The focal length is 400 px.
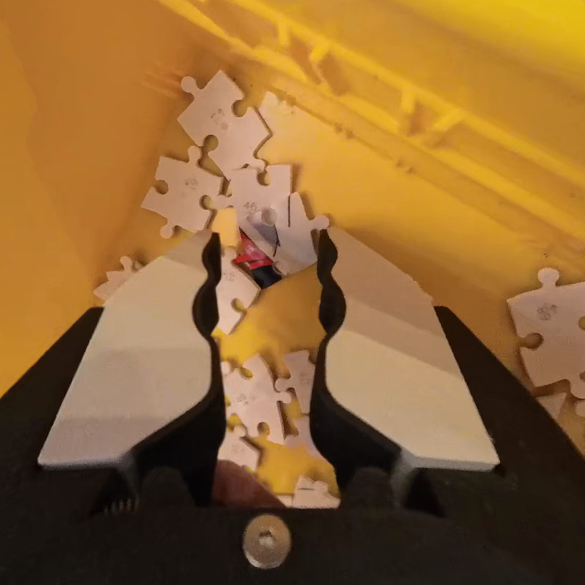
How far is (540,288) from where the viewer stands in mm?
130

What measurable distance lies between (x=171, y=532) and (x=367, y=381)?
0.134 ft

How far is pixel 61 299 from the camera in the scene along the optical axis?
160 millimetres

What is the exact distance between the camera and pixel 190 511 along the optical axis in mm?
53

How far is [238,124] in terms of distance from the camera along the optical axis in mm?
139

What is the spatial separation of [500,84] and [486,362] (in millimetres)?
54

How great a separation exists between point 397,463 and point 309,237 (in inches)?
3.63

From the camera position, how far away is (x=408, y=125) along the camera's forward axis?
0.240 ft

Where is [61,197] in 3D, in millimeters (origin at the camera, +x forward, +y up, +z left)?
(127, 33, 78)

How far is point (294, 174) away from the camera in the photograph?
141mm

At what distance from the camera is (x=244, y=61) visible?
0.402 feet

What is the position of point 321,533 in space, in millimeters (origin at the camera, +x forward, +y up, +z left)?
(52, -30, -3)

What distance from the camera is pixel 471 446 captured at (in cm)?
6.7

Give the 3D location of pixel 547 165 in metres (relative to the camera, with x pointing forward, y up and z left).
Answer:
(0.058, 0.019, -0.037)

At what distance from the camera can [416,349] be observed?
0.08 metres
